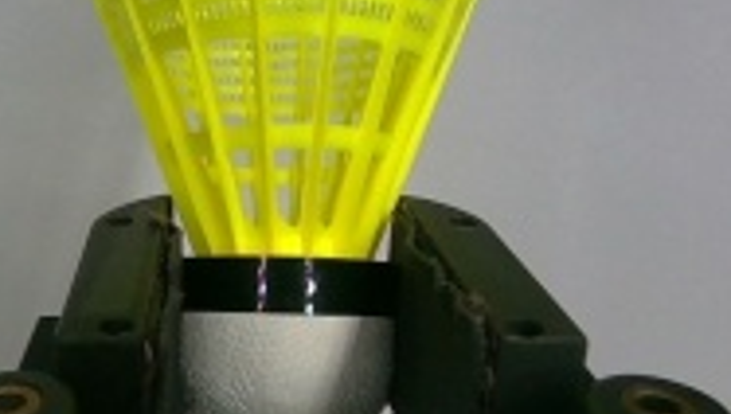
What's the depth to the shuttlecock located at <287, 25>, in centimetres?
8.6 centimetres.
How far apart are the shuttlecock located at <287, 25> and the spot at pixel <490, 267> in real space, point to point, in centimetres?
It's about 3.2 centimetres.
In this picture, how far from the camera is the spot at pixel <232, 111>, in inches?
3.4 inches.
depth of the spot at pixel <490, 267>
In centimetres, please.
Around 8.8 centimetres.
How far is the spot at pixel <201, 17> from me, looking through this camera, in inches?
About 3.4 inches.
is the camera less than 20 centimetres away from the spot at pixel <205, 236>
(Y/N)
Y.
